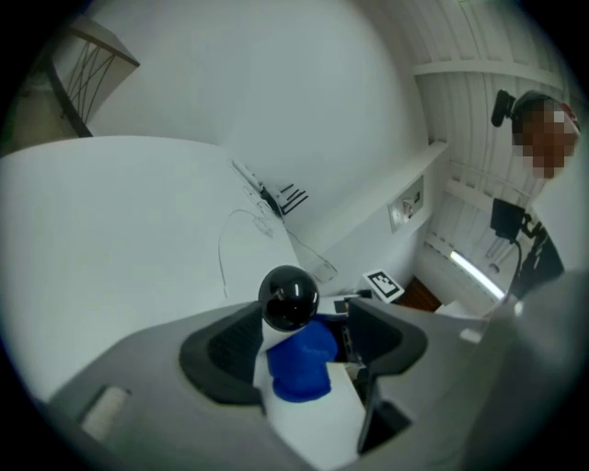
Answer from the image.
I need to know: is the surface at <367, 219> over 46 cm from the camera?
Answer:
yes
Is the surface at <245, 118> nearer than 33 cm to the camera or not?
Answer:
no
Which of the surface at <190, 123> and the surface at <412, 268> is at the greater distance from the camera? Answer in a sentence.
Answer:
Of the surface at <190, 123> and the surface at <412, 268>, the one sitting further away is the surface at <412, 268>.
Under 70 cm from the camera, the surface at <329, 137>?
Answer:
no
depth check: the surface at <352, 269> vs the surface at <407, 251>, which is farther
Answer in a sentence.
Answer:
Depth comparison of the surface at <352, 269> and the surface at <407, 251>: the farther is the surface at <407, 251>.
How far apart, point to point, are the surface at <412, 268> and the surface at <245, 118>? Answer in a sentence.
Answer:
The Euclidean distance from the surface at <412, 268> to the surface at <245, 118> measures 429.7 cm.
